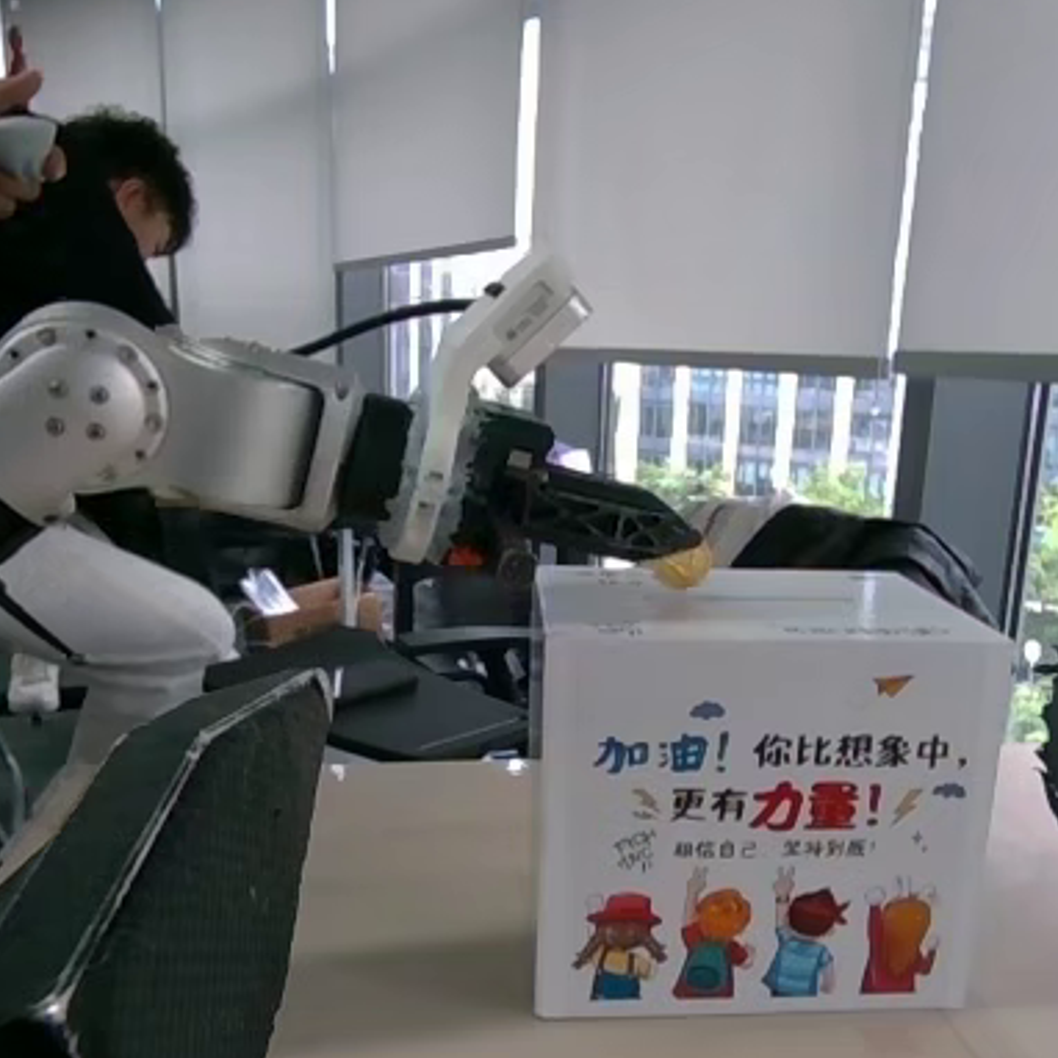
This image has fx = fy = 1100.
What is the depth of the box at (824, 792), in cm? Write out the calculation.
Real span ≈ 16.0 cm
Endpoints: (538, 792), (992, 792)
Span in the image = 992 − 538 = 454 px
Depth = focal length × real span / span in the image = 1100 × 16.0 / 454 = 38.8 cm
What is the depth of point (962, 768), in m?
0.383
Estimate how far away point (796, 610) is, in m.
0.410
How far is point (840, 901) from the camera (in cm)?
38.4
